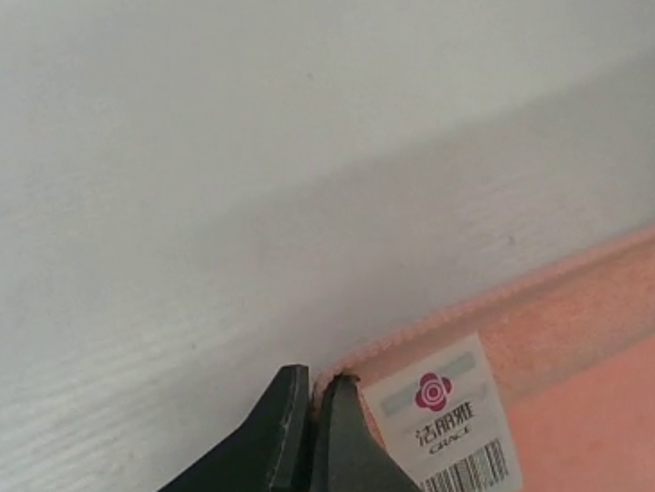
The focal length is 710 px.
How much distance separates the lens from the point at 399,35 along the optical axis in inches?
13.22

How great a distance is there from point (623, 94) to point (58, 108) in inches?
10.37

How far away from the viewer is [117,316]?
284mm

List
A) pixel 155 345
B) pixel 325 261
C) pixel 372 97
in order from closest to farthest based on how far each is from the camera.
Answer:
pixel 155 345, pixel 325 261, pixel 372 97

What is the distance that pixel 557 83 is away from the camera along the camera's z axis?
0.346 metres

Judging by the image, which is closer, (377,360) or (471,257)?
(377,360)

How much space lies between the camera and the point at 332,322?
299 mm

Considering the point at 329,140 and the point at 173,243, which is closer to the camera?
the point at 173,243

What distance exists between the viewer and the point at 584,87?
0.348 m

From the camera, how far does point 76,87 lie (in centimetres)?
30.2

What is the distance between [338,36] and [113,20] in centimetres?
9.8

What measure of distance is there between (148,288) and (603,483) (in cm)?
21.6

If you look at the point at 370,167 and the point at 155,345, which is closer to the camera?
the point at 155,345

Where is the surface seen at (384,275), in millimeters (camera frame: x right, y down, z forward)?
(25, 13, 308)

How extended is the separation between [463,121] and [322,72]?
69 millimetres

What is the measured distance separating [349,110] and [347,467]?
0.817ft

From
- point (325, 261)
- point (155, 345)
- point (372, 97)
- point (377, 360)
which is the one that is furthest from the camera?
point (372, 97)

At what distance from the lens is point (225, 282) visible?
0.295 m

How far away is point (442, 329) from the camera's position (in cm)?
16.5

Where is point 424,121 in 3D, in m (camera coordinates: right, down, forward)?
(0.044, -0.056, 0.328)

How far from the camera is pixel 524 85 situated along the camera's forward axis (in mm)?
342

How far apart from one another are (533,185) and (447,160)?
43 mm

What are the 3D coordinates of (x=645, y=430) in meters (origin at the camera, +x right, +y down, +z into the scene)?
(0.146, 0.084, 0.313)
